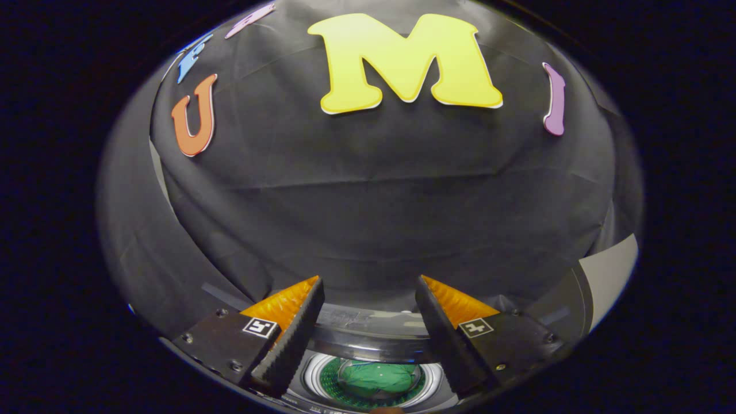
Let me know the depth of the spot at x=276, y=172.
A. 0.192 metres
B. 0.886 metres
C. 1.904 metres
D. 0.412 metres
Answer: D
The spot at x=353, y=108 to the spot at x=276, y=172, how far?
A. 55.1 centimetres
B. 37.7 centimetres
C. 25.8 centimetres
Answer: C
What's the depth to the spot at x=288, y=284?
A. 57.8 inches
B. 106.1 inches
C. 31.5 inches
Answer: C
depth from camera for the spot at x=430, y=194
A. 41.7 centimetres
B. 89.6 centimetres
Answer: A
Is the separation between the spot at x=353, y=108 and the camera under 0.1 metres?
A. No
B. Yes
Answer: A
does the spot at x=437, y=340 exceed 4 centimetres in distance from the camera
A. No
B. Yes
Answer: B
